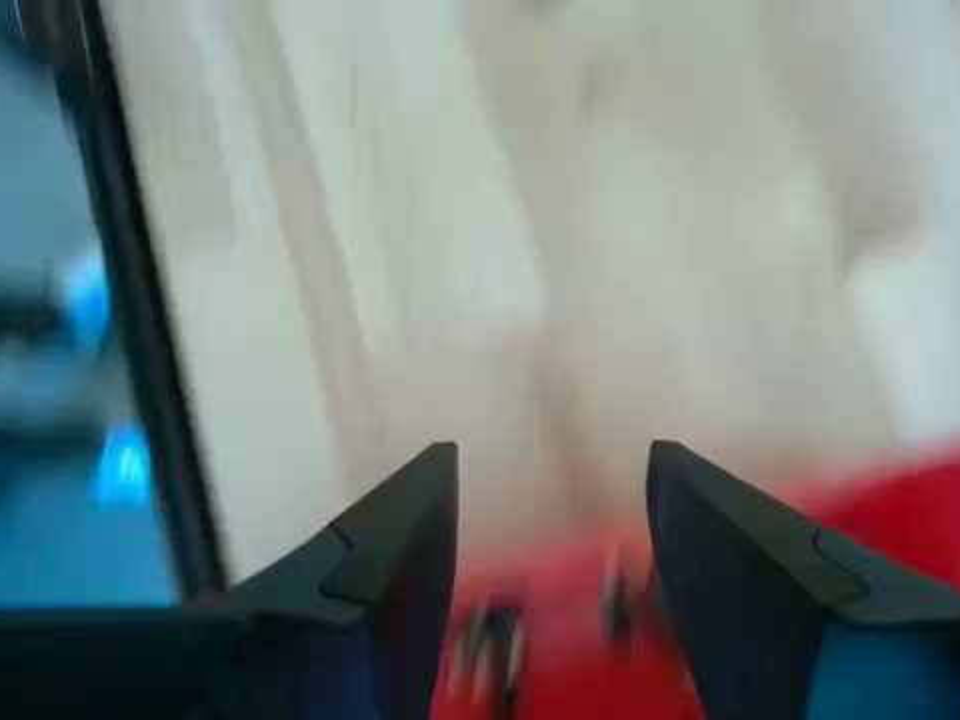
[request] Robot self-check: advance 3.9 cm in gripper direction; still short of the red tray at 903,541? True or false?
[reply] True.
[request] Please say if the red tray at 903,541 is on the left or right of the tool.
[reply] Right.
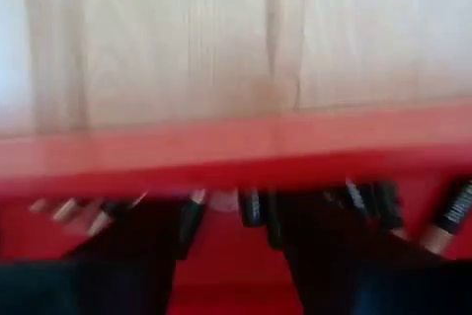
[request] Robot self-check: advance 3.9 cm in gripper direction; still short of the dark batteries at 466,205? True or false?
[reply] False.
[request] Please say if the dark batteries at 466,205 is on the left or right of the tool.
[reply] Right.
